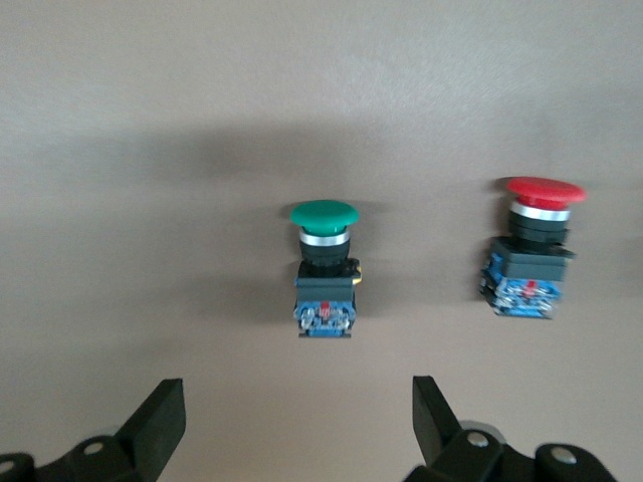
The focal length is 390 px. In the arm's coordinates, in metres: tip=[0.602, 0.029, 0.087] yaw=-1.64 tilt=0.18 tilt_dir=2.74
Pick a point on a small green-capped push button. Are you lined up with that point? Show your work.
Small green-capped push button: pixel (324, 269)
Going straight down, the gripper lands at: (310, 313)
Error right in the image: about 0.008 m
Error up in the image: about 0.026 m
Image right, in the arm's axes = (cos(yaw), sin(yaw)) = (cos(-1.64), sin(-1.64)) = (-0.069, -0.998)
Image up, in the arm's axes = (-sin(yaw), cos(yaw)) = (0.998, -0.069)
Move = error right * image right + error up * image up = 0.008 * (-0.069, -0.998) + 0.026 * (0.998, -0.069) = (0.025, -0.010) m
New position = tip + move = (0.602, 0.029) + (0.025, -0.010) = (0.627, 0.019) m
Distance to move = sqrt(0.025^2 + (-0.010)^2) = 0.027 m
Lined up (within 0.02 m)? 0.027 >= 0.02, so no
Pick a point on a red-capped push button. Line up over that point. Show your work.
Red-capped push button: pixel (532, 246)
Going straight down, the gripper lands at: (310, 313)
Error right in the image: about 0.124 m
Error up in the image: about 0.040 m
Image right, in the arm's axes = (cos(yaw), sin(yaw)) = (cos(-1.64), sin(-1.64)) = (-0.069, -0.998)
Image up, in the arm's axes = (-sin(yaw), cos(yaw)) = (0.998, -0.069)
Move = error right * image right + error up * image up = 0.124 * (-0.069, -0.998) + 0.040 * (0.998, -0.069) = (0.031, -0.127) m
New position = tip + move = (0.602, 0.029) + (0.031, -0.127) = (0.633, -0.098) m
Distance to move = sqrt(0.031^2 + (-0.127)^2) = 0.131 m
Lined up to begin with (within 0.02 m)? 0.131 >= 0.02, so no
